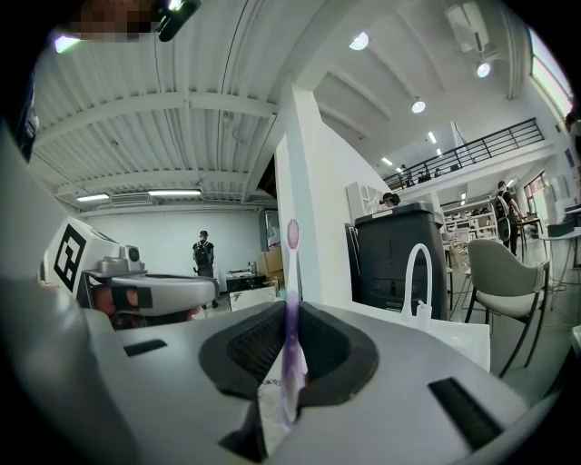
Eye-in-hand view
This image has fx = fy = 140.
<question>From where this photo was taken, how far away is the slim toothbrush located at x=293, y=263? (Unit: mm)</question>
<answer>Roughly 126 mm.</answer>
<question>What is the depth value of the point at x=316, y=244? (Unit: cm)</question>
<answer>That's 71.7 cm.</answer>
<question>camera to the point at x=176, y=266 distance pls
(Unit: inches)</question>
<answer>It's roughly 118.6 in from the lens.</answer>
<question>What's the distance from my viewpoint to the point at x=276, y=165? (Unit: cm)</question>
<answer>Close to 176.7 cm.</answer>
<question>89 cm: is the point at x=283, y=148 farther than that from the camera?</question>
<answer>Yes.</answer>
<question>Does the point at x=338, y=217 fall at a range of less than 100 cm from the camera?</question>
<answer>Yes.</answer>
